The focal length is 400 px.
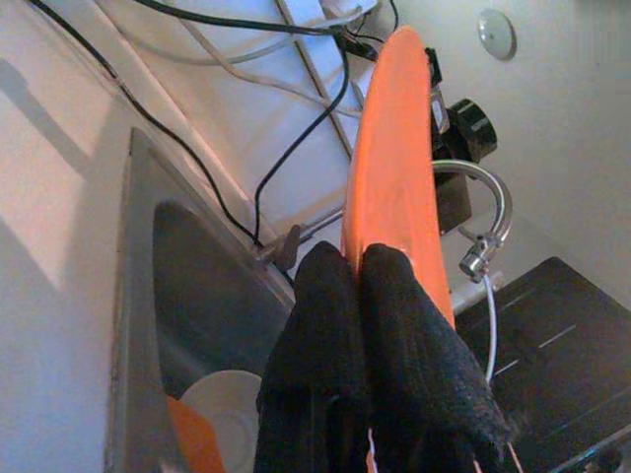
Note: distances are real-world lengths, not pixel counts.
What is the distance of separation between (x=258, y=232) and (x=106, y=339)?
41.9 centimetres

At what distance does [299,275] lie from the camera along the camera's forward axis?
0.273ft

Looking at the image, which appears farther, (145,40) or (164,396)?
(145,40)

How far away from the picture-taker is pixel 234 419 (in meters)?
0.502

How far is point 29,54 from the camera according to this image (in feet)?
0.911

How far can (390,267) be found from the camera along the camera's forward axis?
0.272ft

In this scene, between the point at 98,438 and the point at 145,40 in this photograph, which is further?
the point at 145,40

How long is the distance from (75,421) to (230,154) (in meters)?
0.431

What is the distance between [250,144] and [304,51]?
0.451 ft

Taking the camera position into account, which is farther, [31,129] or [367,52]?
[367,52]

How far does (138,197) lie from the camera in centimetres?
31.5

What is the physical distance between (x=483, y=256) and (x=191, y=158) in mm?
375

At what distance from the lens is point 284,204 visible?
613 millimetres

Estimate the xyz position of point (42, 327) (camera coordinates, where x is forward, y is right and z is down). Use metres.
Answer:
(0.156, -0.109, 0.033)

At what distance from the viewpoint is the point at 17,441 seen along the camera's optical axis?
0.126 m

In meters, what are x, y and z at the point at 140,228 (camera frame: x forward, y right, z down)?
(0.286, -0.128, -0.011)

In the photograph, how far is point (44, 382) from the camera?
144 millimetres

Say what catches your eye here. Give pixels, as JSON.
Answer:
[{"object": "plate", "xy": [388, 178]}]
